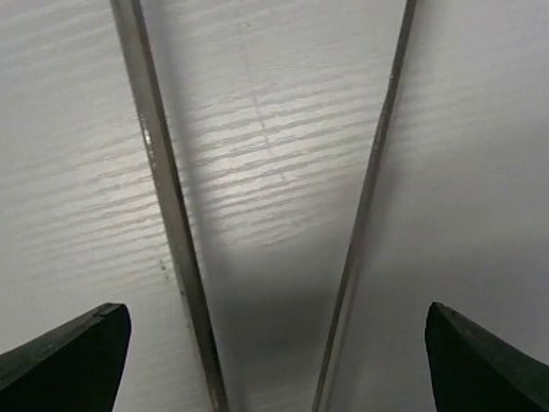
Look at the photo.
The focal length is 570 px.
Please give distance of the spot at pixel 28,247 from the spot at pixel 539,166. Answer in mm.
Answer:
170 mm
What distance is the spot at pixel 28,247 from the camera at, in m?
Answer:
0.195 m
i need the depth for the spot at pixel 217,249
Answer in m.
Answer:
0.188 m
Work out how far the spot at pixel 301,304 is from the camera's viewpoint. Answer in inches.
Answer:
7.3 in
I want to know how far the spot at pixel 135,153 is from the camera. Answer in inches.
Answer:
7.5 in
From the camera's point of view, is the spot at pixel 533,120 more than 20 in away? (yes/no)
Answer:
No
